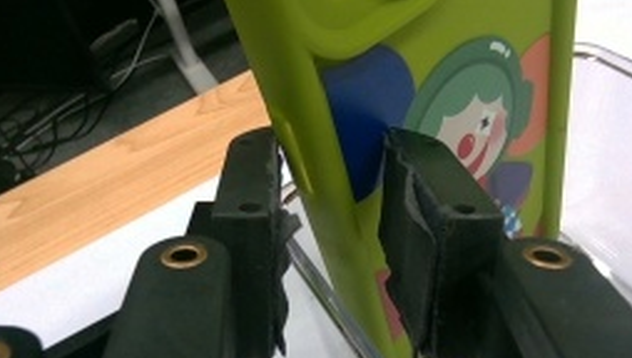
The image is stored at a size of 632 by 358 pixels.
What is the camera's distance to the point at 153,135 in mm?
318

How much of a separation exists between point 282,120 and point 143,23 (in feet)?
5.987

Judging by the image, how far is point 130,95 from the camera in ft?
5.362

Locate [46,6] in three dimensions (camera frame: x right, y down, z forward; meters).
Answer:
(-0.679, -0.434, 1.340)

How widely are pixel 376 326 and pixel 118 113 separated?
1593mm

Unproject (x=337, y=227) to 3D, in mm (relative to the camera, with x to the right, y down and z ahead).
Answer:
(4, 10, 106)

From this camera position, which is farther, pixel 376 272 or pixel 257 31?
pixel 376 272

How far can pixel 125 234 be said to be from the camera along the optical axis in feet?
0.803

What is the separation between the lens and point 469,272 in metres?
0.081

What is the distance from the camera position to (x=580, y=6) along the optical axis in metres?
0.294

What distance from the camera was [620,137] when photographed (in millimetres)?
155

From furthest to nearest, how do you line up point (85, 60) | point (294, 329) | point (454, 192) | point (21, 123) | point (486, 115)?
point (21, 123) > point (85, 60) > point (294, 329) > point (486, 115) > point (454, 192)

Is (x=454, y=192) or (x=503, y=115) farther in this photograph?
(x=503, y=115)

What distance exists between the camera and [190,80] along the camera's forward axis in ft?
5.225

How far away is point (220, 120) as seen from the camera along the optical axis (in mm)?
315

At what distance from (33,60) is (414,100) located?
1597 millimetres

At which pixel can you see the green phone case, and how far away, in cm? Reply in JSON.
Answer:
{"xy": [416, 48], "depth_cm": 9.8}

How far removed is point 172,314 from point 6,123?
1859 mm
